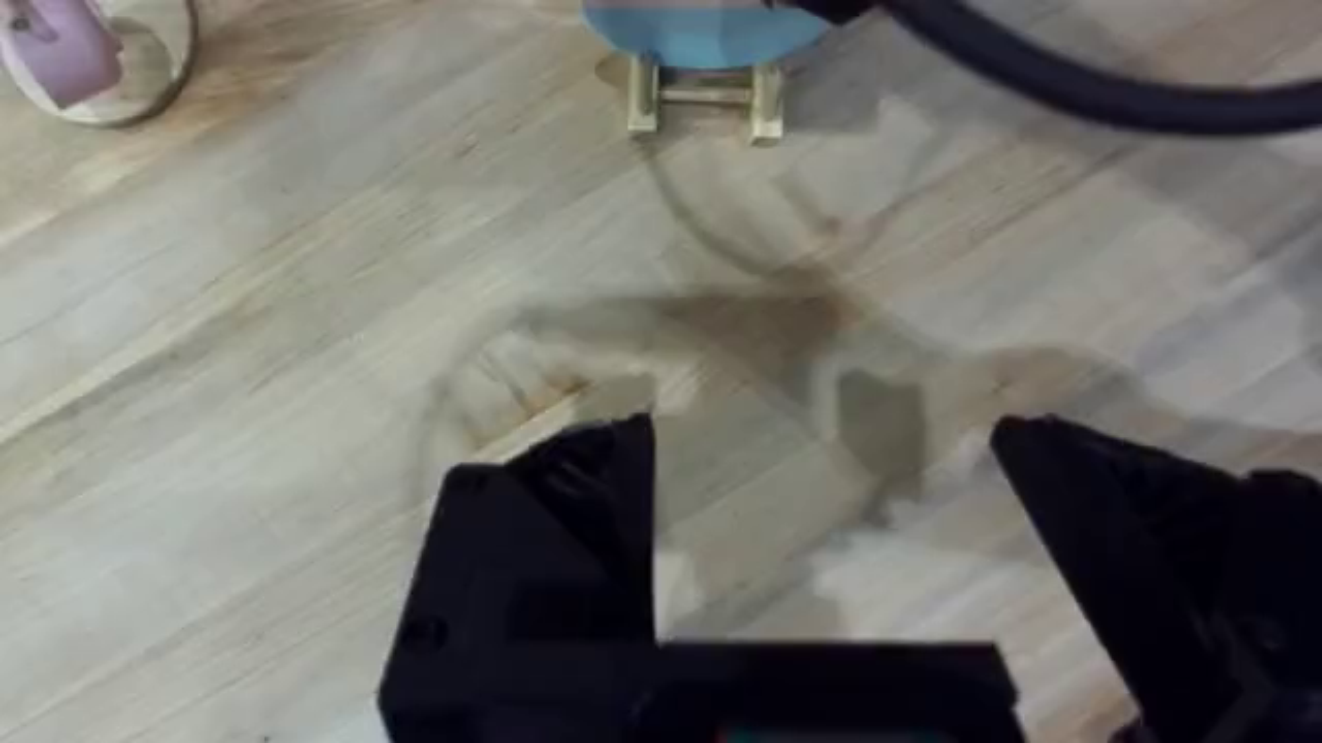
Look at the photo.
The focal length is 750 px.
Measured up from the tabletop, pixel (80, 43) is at 7.3 centimeters.
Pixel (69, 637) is 0.0 centimeters above the tabletop.
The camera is 41.6 centimeters above the tabletop.
